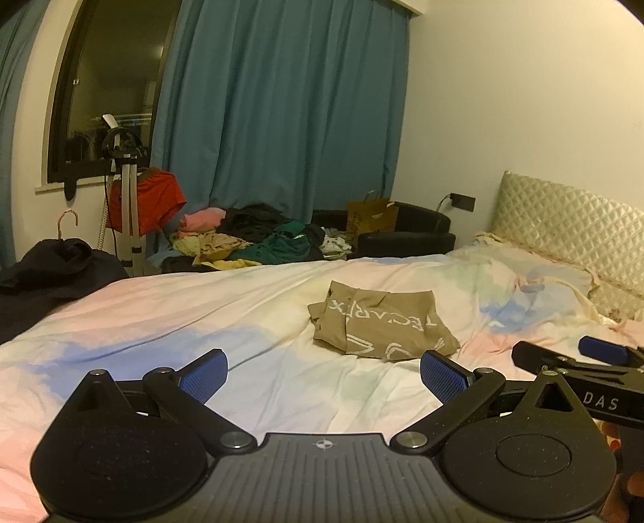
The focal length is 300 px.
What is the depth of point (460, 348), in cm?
55.7
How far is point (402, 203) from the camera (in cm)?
186.6
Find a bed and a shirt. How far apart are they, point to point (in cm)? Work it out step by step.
Bed: pixel (161, 322), depth ≈ 50.3 cm
Shirt: pixel (382, 324), depth ≈ 54.3 cm
Difference across the image ≈ 41.2 cm
Depth difference = 54.3 - 50.3 = 4.0 cm
Distance = √(difference across the image² + depth difference²) = √(41.2² + 4.0²) = 41.4 cm
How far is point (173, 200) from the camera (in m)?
1.161
